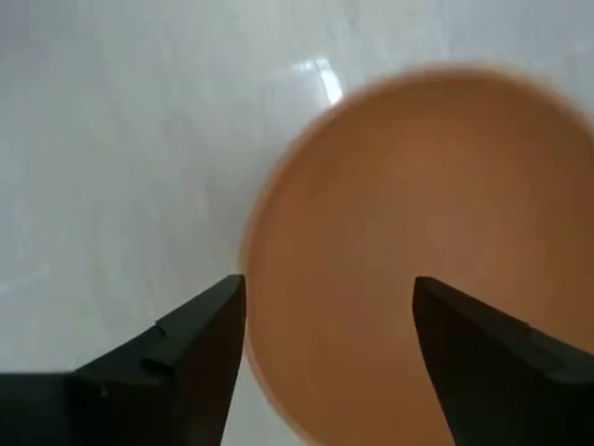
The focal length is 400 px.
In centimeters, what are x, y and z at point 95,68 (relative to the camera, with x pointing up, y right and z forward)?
(8.5, -11.2, 21.9)

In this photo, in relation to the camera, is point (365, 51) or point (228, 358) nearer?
point (228, 358)

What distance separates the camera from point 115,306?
0.227 m

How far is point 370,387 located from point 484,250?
0.089 m

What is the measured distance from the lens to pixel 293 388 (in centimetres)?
18.1

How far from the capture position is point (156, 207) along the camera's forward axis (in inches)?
8.89

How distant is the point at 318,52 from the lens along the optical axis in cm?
22.7

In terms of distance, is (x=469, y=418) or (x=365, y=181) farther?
(x=365, y=181)

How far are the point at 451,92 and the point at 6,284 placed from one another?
25.4 cm

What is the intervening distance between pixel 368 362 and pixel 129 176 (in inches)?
6.46

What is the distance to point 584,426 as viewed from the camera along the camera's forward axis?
2.00 inches

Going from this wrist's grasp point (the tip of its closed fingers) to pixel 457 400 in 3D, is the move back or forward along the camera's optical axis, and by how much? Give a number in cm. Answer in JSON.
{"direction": "back", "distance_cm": 2.7}

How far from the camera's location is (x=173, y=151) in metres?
0.225

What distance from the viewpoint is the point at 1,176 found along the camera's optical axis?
0.718 ft

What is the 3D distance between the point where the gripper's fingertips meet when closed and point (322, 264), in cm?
9.6

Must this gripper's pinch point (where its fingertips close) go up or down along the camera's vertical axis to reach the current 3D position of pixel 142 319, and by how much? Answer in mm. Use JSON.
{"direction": "down", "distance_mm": 36}

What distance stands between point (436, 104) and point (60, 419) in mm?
181

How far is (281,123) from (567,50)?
6.90 inches

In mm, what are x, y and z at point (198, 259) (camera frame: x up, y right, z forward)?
(-21, -57, 229)

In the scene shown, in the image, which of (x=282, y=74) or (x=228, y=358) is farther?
(x=282, y=74)

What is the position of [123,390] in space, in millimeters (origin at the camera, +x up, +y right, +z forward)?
(-19, -20, 45)

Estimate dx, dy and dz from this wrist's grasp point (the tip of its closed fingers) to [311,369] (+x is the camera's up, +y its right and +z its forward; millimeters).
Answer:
(-51, -3, 80)

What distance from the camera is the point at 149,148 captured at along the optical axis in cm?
22.3

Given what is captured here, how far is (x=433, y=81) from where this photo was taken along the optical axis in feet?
0.560

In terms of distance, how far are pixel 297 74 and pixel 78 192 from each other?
0.460 feet
